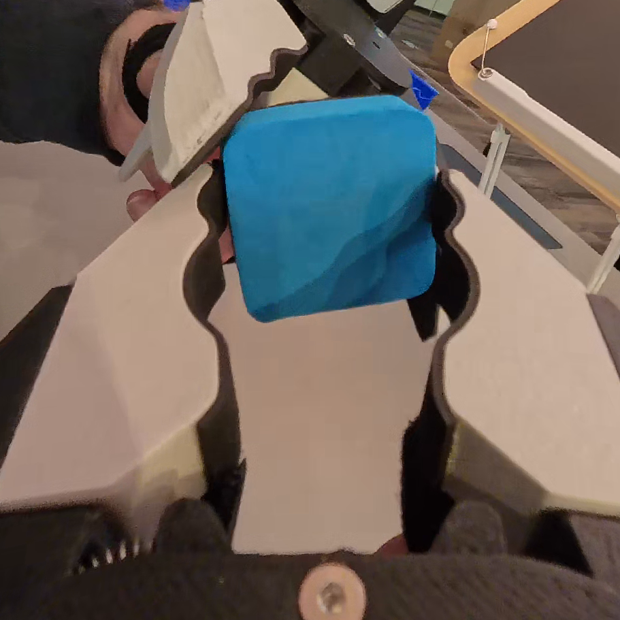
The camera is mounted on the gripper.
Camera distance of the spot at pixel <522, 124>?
17.1 in.
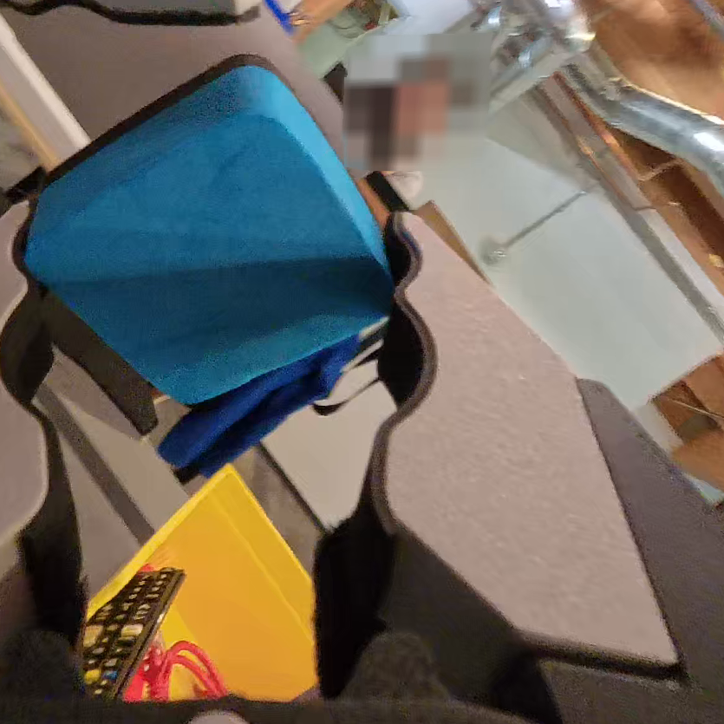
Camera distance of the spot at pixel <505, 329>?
4.1 in.
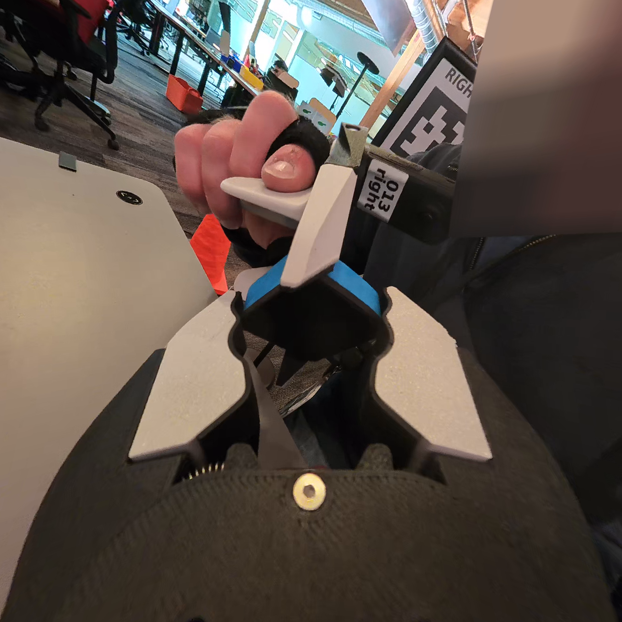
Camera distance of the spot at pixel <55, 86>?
62.1 in.
